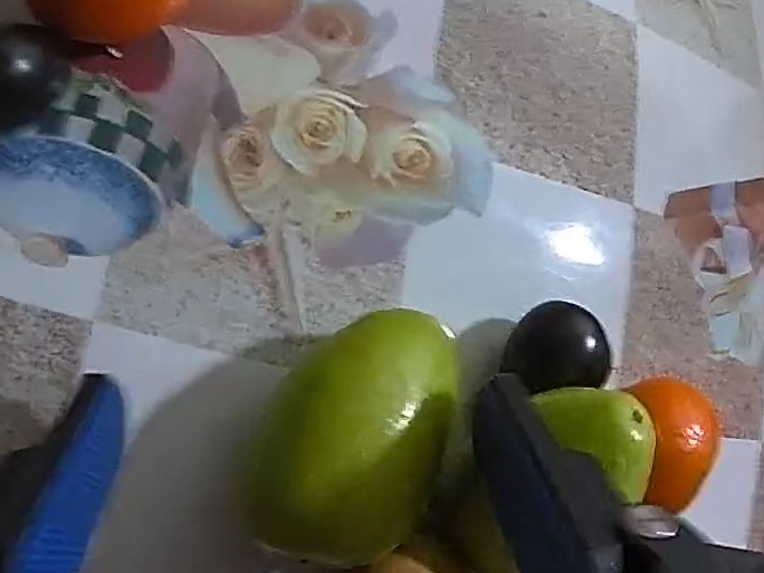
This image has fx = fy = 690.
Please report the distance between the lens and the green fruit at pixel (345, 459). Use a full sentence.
Looking through the camera, the green fruit at pixel (345, 459) is about 11 cm away.
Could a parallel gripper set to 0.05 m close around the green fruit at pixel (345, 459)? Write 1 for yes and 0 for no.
1
